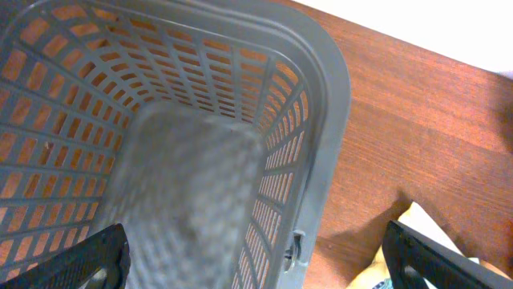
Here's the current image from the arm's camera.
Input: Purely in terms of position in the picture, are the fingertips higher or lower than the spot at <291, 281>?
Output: higher
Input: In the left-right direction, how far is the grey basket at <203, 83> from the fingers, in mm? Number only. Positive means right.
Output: -68
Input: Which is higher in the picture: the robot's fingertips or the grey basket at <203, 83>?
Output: the grey basket at <203, 83>
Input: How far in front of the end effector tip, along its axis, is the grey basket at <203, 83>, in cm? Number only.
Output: 26.2
